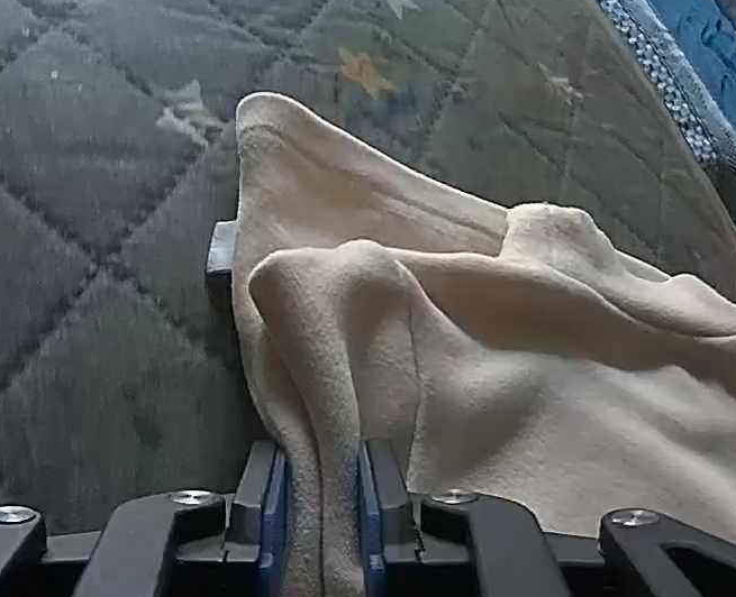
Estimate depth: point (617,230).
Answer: about 310 mm
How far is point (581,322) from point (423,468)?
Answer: about 71 mm
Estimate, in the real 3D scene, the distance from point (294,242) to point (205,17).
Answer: about 91 mm
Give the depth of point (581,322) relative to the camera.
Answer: about 225 mm
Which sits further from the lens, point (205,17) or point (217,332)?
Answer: point (205,17)
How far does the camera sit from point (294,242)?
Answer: about 201 mm
